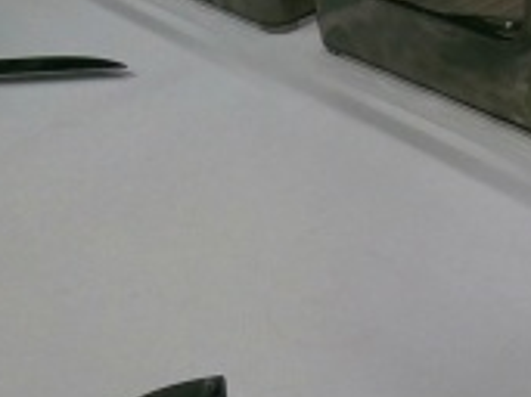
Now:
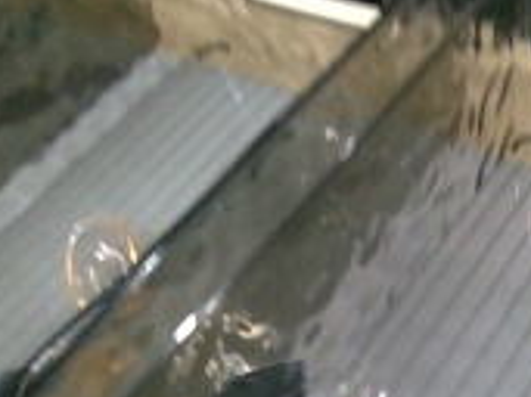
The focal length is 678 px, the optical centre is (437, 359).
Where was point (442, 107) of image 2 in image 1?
out of view
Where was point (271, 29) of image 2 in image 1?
out of view
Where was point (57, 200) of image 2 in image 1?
out of view
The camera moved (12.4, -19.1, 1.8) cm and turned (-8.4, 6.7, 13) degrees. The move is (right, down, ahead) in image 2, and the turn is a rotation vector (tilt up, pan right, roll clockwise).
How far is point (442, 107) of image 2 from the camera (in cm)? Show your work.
Match in image 1: out of view, so can't triangulate
Estimated depth ≈ 23.7 cm
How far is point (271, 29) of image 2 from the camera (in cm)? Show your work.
Match in image 1: out of view, so can't triangulate
Estimated depth ≈ 30.7 cm
